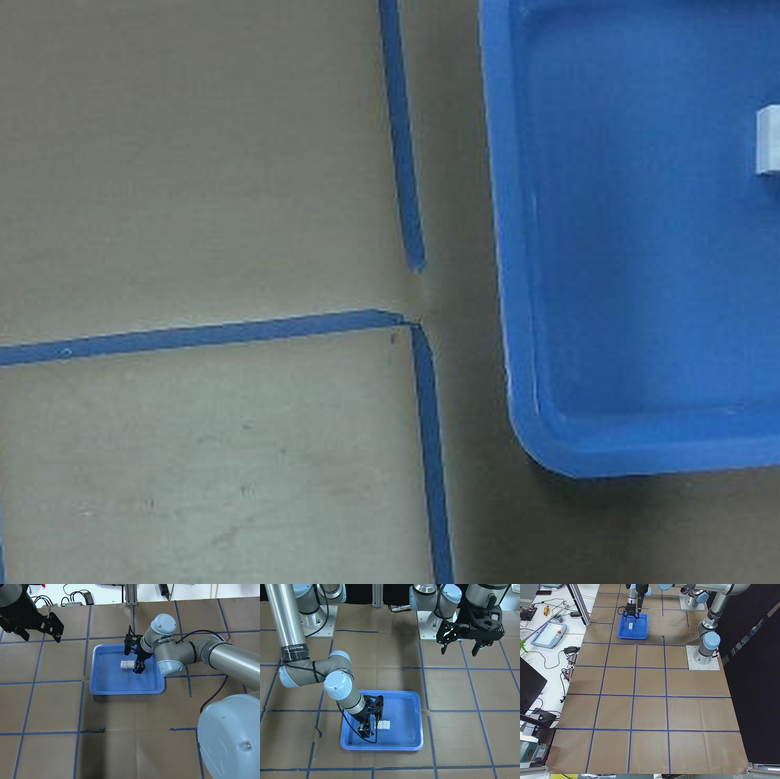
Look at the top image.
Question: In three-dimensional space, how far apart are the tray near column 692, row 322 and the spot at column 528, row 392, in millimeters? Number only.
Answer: 99

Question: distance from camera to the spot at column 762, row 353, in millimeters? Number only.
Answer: 506

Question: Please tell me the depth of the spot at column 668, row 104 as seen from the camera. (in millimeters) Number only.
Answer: 502

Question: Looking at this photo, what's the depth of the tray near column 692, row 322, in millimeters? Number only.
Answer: 506

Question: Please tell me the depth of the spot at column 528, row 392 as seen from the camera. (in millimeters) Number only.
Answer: 475

